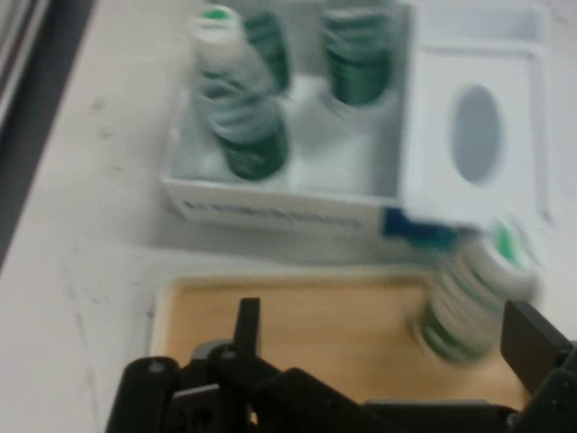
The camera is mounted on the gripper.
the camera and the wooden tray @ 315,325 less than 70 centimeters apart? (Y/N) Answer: Y
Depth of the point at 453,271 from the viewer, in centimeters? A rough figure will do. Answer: 33 centimeters
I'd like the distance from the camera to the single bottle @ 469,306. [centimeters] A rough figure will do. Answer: 32 centimeters
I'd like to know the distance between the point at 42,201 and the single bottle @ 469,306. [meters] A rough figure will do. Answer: 0.41 meters
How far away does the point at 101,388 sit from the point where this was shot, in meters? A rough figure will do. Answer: 0.45 meters
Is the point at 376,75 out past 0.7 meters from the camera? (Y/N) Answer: N
